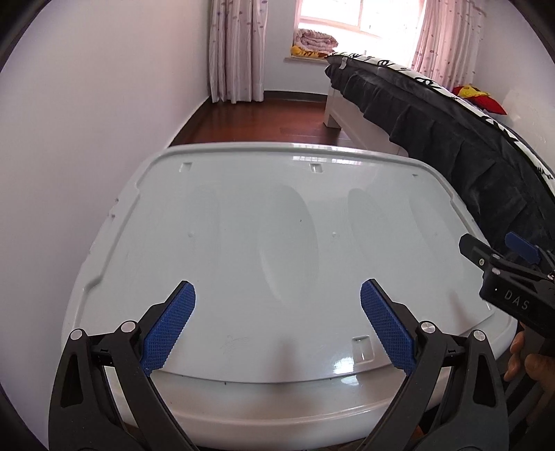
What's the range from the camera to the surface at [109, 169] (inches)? 19.7 inches
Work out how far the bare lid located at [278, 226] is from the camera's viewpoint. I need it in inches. 10.3 inches
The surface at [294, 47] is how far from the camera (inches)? 57.2 inches
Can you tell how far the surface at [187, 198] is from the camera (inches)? 11.2 inches
